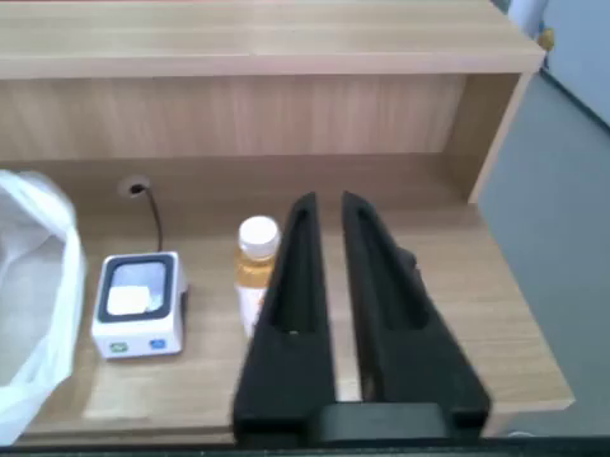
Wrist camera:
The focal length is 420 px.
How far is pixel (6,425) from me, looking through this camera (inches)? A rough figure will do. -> 16
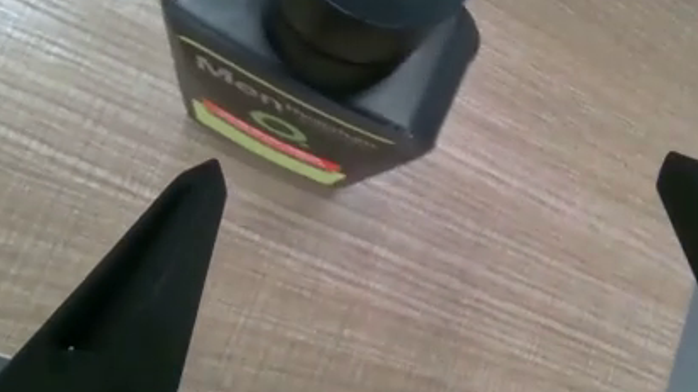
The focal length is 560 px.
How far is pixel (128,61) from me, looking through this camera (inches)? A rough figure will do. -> 8
